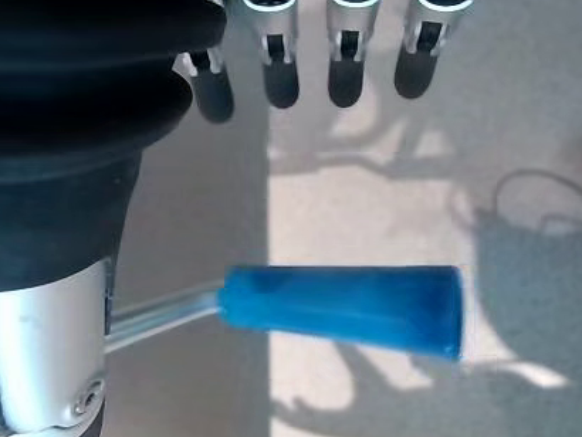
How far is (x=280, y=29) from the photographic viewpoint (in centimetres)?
15.9

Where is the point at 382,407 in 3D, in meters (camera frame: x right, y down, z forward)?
(0.094, 0.194, 0.473)

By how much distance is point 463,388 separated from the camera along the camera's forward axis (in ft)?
1.453

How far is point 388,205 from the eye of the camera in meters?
0.479

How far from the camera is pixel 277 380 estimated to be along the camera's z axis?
51.3cm

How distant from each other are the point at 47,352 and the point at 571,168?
45.2 cm

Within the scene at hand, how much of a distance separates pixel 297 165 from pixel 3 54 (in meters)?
0.478

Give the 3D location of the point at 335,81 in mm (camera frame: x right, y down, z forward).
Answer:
(21, -65, 210)

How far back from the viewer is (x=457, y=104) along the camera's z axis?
45.8cm

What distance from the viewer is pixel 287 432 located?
50.6 cm

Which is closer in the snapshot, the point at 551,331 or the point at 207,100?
the point at 207,100

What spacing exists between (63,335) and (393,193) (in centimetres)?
41.9

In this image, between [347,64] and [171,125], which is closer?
[171,125]

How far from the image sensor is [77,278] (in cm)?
8.9

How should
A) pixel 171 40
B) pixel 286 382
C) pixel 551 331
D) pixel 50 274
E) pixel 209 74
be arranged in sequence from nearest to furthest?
1. pixel 171 40
2. pixel 50 274
3. pixel 209 74
4. pixel 551 331
5. pixel 286 382

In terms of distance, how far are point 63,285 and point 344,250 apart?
423mm

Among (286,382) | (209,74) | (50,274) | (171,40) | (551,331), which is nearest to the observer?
(171,40)

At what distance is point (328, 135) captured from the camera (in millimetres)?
507

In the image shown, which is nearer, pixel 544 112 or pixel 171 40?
pixel 171 40

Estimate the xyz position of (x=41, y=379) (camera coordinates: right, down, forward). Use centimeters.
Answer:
(-5.1, 3.3, 9.4)

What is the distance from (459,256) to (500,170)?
0.305ft

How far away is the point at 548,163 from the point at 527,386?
20.7 cm

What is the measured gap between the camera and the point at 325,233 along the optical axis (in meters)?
0.505
